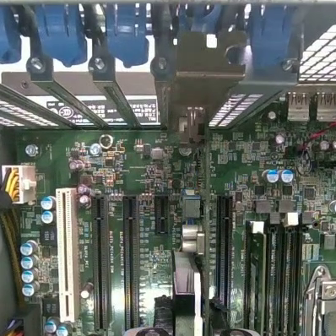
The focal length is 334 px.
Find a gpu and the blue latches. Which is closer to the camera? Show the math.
Gpu: pixel (188, 294), depth ≈ 13.1 cm
Blue latches: pixel (124, 32), depth ≈ 9.4 cm
Compare the depths: 9.4 < 13.1
Closer to the camera: blue latches
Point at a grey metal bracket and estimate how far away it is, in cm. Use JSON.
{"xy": [195, 74], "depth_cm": 10.6}
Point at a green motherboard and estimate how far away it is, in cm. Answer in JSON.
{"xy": [309, 167], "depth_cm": 21.9}
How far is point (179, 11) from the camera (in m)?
0.10
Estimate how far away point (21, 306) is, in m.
0.22
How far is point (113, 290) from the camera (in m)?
0.22
